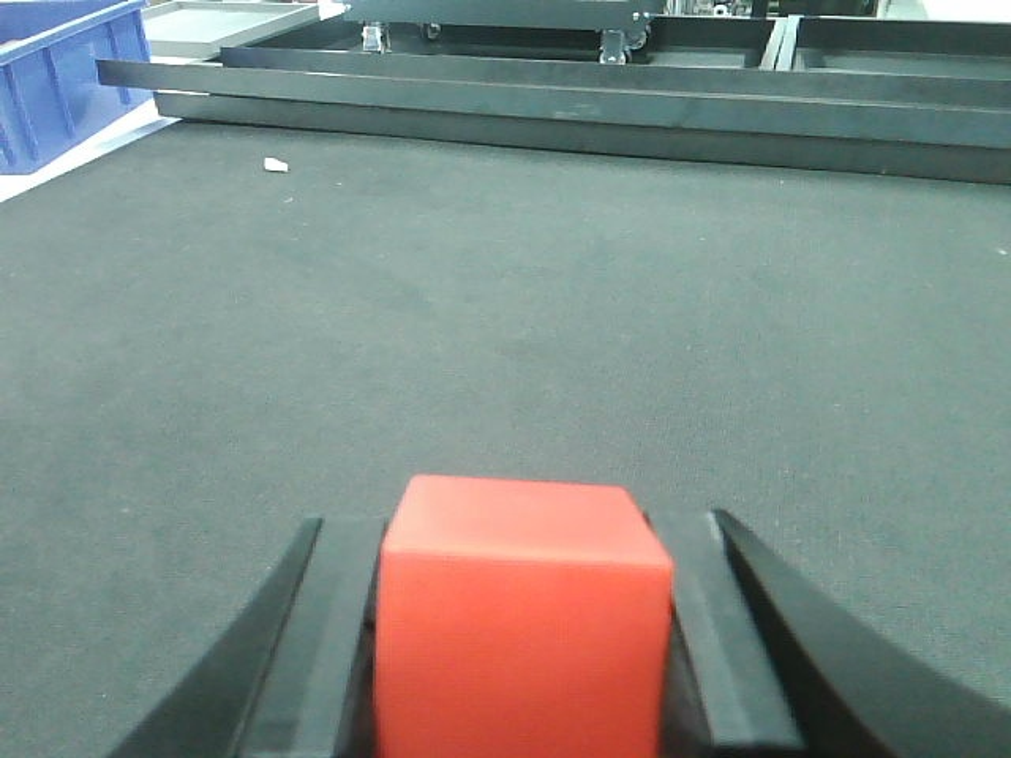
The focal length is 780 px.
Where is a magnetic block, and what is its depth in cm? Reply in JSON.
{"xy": [525, 600], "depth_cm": 8.9}
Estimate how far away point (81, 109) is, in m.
1.13
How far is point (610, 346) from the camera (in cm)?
62.5
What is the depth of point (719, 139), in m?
0.94
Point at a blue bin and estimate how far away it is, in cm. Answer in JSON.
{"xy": [54, 101], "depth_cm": 107.7}
